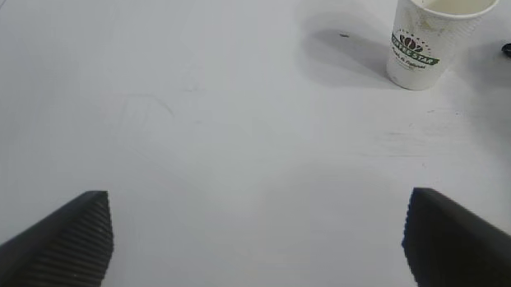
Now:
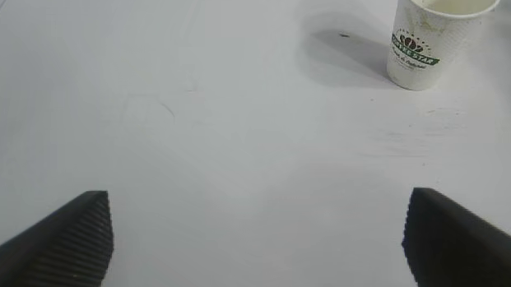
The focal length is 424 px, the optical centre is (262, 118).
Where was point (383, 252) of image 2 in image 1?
[383, 251]
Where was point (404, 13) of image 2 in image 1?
[404, 13]
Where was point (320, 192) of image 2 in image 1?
[319, 192]
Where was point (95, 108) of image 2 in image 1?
[95, 107]
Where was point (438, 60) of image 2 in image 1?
[437, 60]
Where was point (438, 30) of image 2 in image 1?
[437, 30]
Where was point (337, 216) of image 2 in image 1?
[337, 216]
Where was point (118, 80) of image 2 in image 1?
[119, 79]
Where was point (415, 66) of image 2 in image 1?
[414, 66]
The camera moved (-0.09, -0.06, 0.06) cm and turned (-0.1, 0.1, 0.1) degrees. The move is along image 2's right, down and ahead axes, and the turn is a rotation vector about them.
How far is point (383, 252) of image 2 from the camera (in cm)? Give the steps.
Match in image 1: (383, 251)
Lens distortion: small
Without the rotation = (383, 251) rotated by (0.1, -0.1, -0.1) degrees = (382, 250)
Shift in y = 250 - 252 = -2 px, too small to triangulate
Depth by eye: about 36.5 cm
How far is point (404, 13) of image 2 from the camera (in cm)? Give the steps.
Match in image 1: (404, 13)
Lens distortion: small
Without the rotation = (404, 13) rotated by (0.1, -0.1, -0.1) degrees = (403, 12)
Shift in x = 403 - 404 = -1 px, too small to triangulate
Depth by eye: about 39.3 cm
